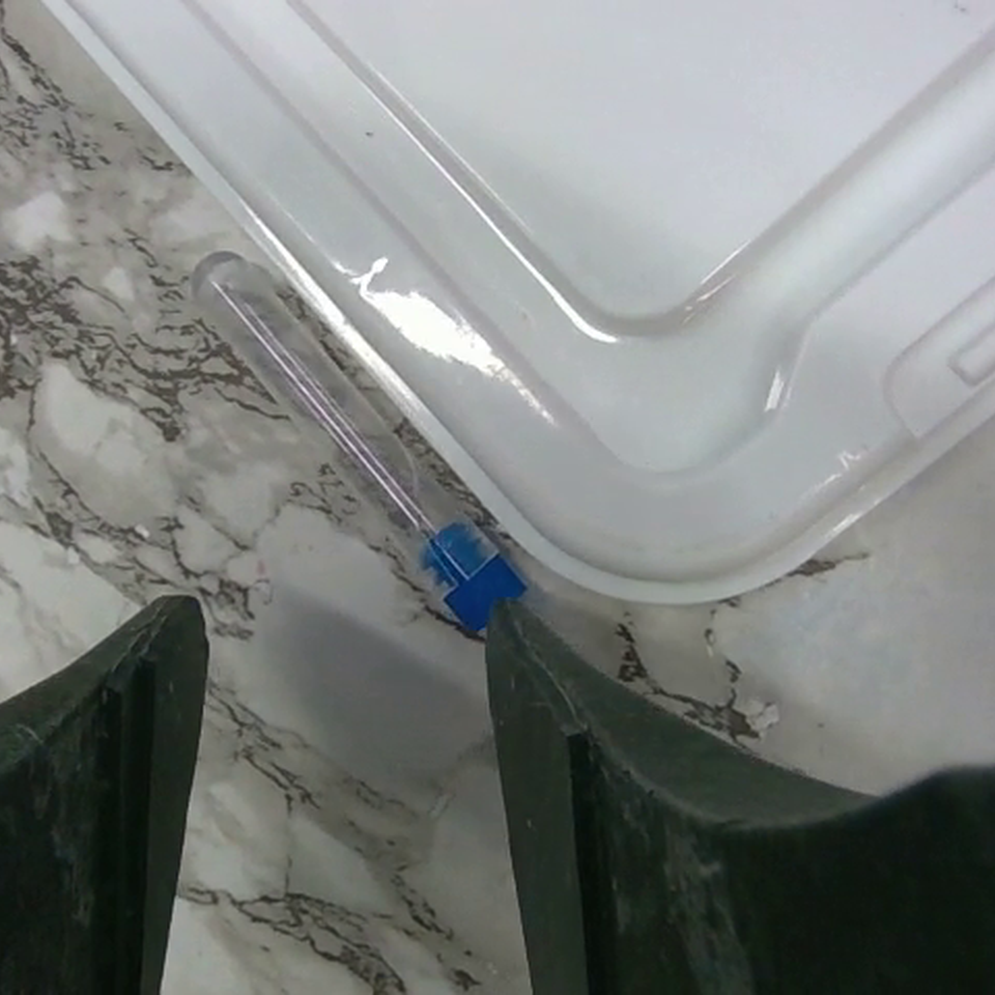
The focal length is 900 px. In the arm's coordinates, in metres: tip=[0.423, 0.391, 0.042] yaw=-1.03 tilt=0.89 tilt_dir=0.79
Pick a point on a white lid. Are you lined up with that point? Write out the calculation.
White lid: at (734, 249)
Spot straight below the gripper: (378, 601)
Error right in the picture ≈ 0.061 m
Error up in the picture ≈ 0.057 m
Picture right, in the arm's axes = (cos(yaw), sin(yaw)) = (cos(-1.03), sin(-1.03)) = (0.515, -0.857)
Picture up, in the arm's axes = (-sin(yaw), cos(yaw)) = (0.857, 0.515)
Move = error right · picture right + error up · picture up = 0.061 · (0.515, -0.857) + 0.057 · (0.857, 0.515) = (0.080, -0.023) m
New position = tip + move = (0.423, 0.391) + (0.080, -0.023) = (0.503, 0.368) m
Length of the move = √(0.080² + (-0.023)²) = 0.083 m
Lined up (within 0.02 m)? 0.083 ≥ 0.02, so no
